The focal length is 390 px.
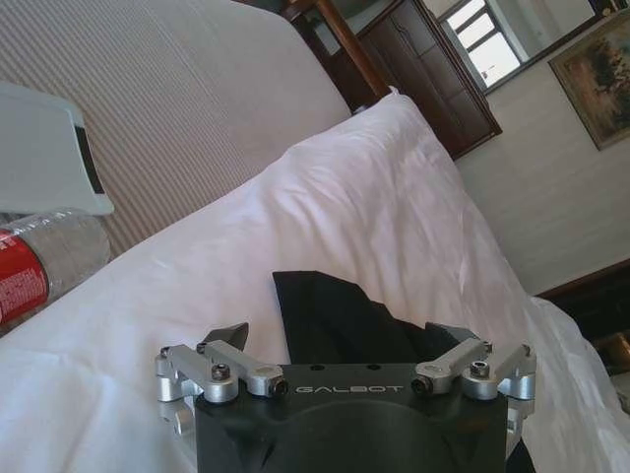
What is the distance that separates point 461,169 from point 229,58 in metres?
2.943

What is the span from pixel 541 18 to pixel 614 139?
3.521ft

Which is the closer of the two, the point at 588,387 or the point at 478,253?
the point at 478,253

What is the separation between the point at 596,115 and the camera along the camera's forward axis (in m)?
2.922

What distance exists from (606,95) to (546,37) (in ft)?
2.040

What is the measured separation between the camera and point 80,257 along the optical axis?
0.990ft

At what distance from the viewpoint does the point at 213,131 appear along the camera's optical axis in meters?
0.631

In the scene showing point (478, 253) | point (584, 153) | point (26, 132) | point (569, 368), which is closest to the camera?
point (26, 132)

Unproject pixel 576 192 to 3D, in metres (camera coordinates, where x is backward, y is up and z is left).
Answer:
(-3.172, 0.407, -2.131)

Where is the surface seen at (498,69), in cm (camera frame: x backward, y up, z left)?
(-295.8, 132.5, -139.0)

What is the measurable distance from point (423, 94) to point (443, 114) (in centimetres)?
20.5

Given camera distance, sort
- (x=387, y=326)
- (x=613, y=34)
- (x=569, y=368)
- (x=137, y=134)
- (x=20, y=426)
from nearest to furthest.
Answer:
(x=20, y=426), (x=387, y=326), (x=137, y=134), (x=569, y=368), (x=613, y=34)

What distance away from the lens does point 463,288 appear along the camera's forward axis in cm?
68.0

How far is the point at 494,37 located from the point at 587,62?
67.9cm

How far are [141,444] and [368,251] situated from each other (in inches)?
12.52

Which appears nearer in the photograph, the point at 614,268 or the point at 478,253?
the point at 478,253

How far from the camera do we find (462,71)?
104.22 inches

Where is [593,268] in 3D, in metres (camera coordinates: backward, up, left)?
(-3.366, -0.230, -2.408)

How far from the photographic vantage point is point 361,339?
283mm

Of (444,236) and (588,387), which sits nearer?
(444,236)

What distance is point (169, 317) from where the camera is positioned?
0.687ft

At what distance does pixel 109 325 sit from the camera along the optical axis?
0.641 feet

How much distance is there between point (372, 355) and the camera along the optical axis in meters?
0.284
